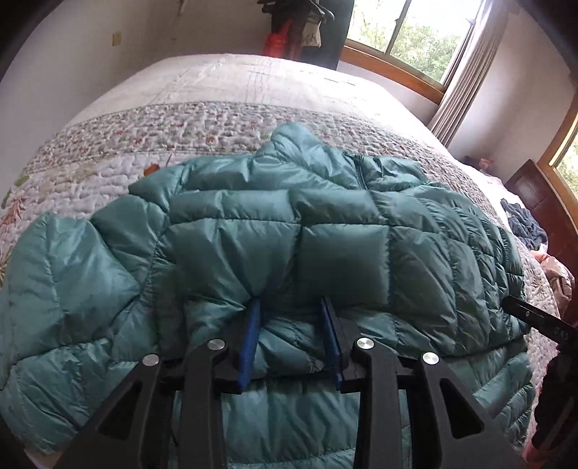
### What distance is the point at (439,297) from the camera at?
around 121 mm

### Could you work out the distance between the point at (266,288) and the point at (159,101)?
around 413 mm

### If you measured from the camera, would the point at (265,365) or the point at (159,101) be closer?
the point at (265,365)

### Please tell me the depth of the point at (301,371) as seen from the camera.
around 101 mm

